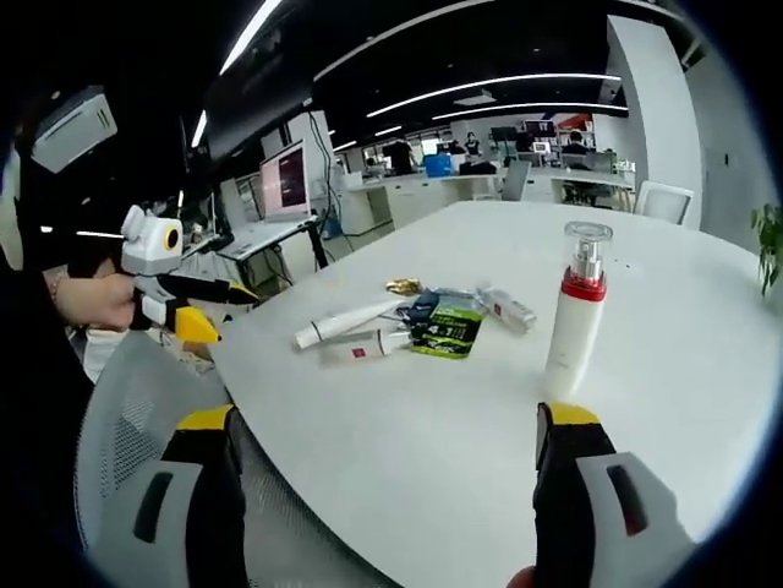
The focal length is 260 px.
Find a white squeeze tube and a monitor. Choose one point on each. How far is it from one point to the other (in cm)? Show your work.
White squeeze tube: at (327, 327), depth ≈ 38.2 cm
Monitor: at (282, 195), depth ≈ 77.2 cm
Offset across the image ≈ 46.5 cm
Depth offset = 77.2 - 38.2 = 39.0 cm
Straight-line distance = √(offset across the image² + depth offset²) = √(46.5² + 39.0²) = 60.7 cm
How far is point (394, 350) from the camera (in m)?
0.339
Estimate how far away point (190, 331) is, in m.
0.192
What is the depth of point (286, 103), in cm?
49.0
